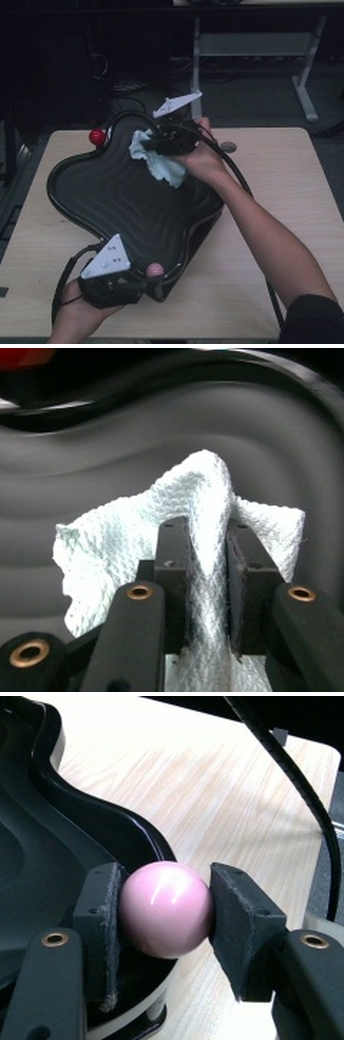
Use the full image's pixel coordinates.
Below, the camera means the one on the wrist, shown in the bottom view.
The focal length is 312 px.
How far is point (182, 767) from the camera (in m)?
0.390
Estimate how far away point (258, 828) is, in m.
0.323
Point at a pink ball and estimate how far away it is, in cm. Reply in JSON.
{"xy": [166, 908], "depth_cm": 9.2}
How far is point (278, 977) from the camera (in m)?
0.072
